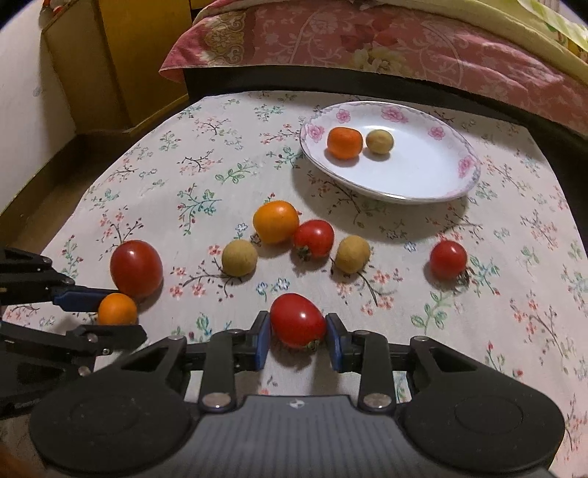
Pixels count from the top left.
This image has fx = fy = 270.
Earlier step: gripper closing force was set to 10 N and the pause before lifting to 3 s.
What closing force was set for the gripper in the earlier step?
10 N
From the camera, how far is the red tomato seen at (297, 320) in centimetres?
13.1 cm
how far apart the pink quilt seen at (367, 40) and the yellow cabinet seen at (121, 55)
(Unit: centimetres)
67.6 cm
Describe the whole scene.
A black gripper reaches over a table covered with a white floral cloth, where small round red, orange and olive-green produce is spread out. A white plate with pink flowers on its rim sits toward the back, and another black gripper is at the left. Behind the table is a pink patterned cover.
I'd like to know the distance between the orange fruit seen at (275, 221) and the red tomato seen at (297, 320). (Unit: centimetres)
8.7 cm
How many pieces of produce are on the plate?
Two
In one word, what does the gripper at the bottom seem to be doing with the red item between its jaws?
Grasping
